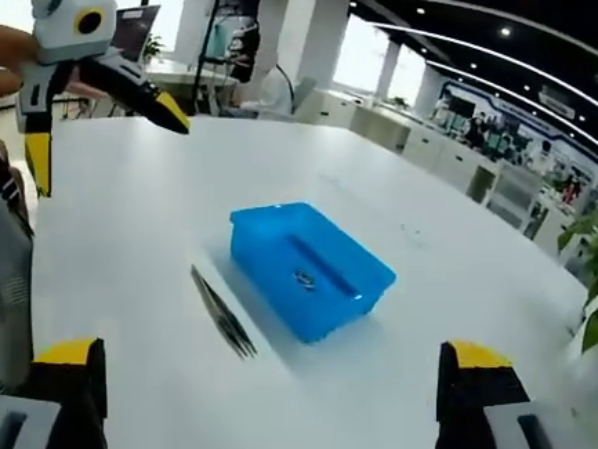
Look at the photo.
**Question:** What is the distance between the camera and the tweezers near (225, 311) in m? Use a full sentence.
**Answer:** Relative to the camera, the tweezers near (225, 311) sits at a depth of 0.272 m.

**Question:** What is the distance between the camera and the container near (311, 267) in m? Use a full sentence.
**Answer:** Relative to the camera, the container near (311, 267) sits at a depth of 0.371 m.

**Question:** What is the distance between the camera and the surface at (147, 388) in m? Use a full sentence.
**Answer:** Relative to the camera, the surface at (147, 388) sits at a depth of 0.177 m.

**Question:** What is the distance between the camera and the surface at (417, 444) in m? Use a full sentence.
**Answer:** Relative to the camera, the surface at (417, 444) sits at a depth of 0.189 m.

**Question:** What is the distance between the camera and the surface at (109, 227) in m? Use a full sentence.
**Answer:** Relative to the camera, the surface at (109, 227) sits at a depth of 0.315 m.

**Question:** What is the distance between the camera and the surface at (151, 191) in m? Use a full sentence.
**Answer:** Relative to the camera, the surface at (151, 191) sits at a depth of 0.416 m.

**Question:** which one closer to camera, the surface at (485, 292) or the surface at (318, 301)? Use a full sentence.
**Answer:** For the surface at (485, 292) versus the surface at (318, 301), closer to the camera is the surface at (318, 301).

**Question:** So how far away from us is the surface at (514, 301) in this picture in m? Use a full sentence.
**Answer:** The surface at (514, 301) appears at a camera distance of 0.431 m.

